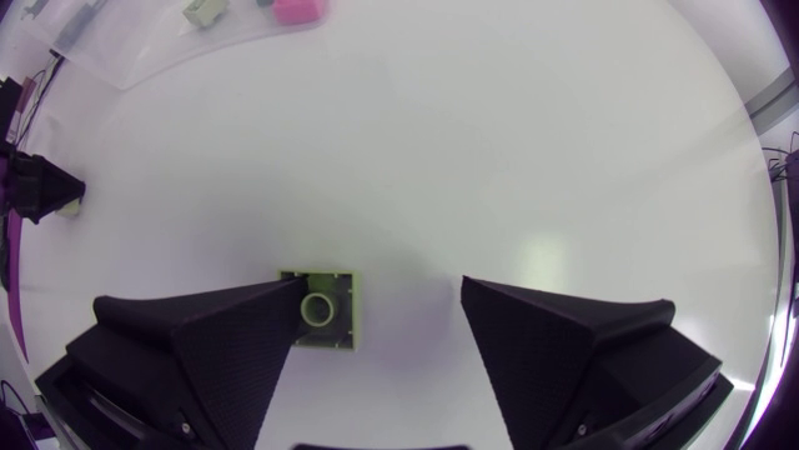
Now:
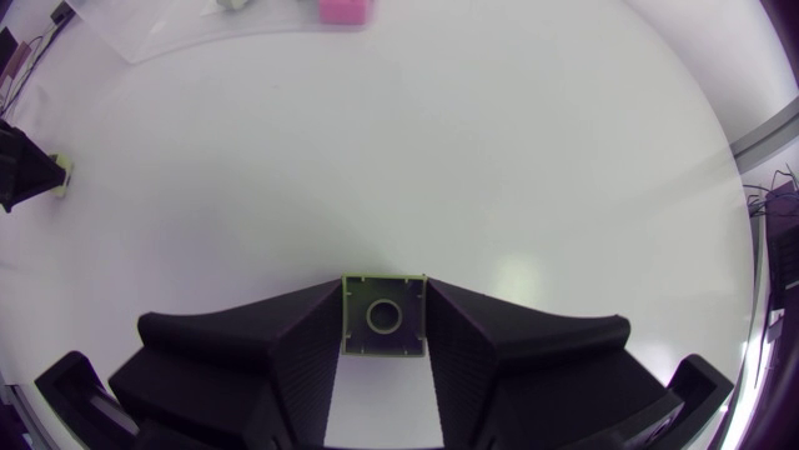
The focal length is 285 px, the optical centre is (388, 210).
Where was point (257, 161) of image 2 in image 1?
[228, 166]
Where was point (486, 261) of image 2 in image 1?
[450, 244]
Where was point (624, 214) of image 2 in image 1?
[622, 182]
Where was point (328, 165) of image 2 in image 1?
[288, 161]
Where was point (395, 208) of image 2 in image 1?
[351, 196]
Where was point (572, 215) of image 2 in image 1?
[554, 188]
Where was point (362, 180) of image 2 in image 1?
[319, 172]
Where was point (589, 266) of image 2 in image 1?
[579, 244]
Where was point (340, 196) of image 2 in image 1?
[299, 190]
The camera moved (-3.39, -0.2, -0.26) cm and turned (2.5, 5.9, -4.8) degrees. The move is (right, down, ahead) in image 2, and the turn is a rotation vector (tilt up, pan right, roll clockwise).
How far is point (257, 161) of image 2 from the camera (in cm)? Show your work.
Match in image 1: (228, 166)
Lens distortion: too large to triangulate
Depth by eye ≈ 13.5 cm
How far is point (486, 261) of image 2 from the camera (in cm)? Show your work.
Match in image 1: (450, 244)
Lens distortion: small
Corrected for the turn = (450, 244) rotated by (-2.5, -5.9, 4.8) degrees = (417, 260)
Shift in x = 417 − 486 = -69 px
Pixels from centre = 417 − 388 = 29 px
Depth = (focal length × move right − pixels from centre × move ahead) ÷ shift = (285 × (-3.39) − 29 × (-0.26)) ÷ (-69) = (-966.15 − (-7.54)) ÷ (-69) = -958.61 ÷ (-69) = 13.9 cm
